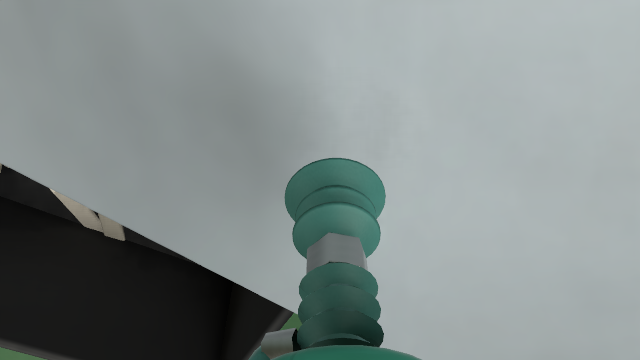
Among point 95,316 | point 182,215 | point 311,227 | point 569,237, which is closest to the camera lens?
point 311,227

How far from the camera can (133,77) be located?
162 millimetres

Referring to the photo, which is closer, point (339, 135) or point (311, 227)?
point (311, 227)

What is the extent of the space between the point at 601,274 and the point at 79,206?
267 millimetres

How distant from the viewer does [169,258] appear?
320 millimetres

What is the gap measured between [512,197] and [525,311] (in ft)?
0.175

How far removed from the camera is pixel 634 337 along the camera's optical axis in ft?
0.620

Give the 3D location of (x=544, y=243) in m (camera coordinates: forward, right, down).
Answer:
(0.172, 0.077, 0.022)

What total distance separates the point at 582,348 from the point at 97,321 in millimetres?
232

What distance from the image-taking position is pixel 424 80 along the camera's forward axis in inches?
5.82

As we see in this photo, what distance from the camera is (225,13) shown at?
0.479ft

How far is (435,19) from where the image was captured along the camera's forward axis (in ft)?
0.452

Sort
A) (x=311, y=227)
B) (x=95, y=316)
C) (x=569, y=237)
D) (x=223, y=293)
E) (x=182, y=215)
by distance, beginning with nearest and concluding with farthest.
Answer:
(x=311, y=227)
(x=569, y=237)
(x=182, y=215)
(x=95, y=316)
(x=223, y=293)

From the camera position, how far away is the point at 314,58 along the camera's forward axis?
149 millimetres

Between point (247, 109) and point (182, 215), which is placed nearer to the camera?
point (247, 109)

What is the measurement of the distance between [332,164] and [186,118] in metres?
0.071

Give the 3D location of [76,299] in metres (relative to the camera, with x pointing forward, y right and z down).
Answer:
(0.271, -0.131, 0.064)

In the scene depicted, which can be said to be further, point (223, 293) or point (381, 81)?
point (223, 293)

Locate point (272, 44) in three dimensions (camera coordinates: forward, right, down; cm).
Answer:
(14.9, -1.4, -4.0)

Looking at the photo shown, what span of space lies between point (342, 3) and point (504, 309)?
128 mm

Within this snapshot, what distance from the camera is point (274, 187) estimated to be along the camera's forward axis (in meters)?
0.177

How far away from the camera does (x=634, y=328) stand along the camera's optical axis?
7.35 inches

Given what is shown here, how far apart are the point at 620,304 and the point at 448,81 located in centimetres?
10.8
